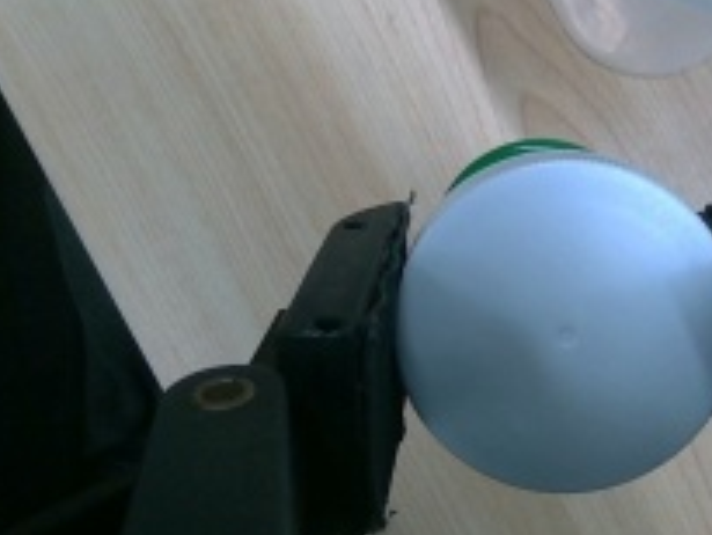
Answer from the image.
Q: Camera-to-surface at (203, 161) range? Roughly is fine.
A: Roughly 23 cm.
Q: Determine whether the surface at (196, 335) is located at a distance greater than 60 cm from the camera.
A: No.
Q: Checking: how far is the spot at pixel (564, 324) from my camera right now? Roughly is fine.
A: Roughly 8 cm.
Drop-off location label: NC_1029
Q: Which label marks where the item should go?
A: NC_1029
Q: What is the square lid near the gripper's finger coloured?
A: The lid is round, not square; it's pale blue-grey.
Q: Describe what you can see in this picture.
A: A black gripper is around a container with a round, smooth, pale blue-grey top, and a bit of green shows behind it. They are above a light wood-grain surface. Part of a pale, translucent round object is visible in the top right corner, and there is a dark area on the left.
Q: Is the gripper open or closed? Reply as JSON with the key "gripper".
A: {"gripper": "open"}
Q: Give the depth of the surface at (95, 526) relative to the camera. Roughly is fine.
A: Roughly 7 cm.
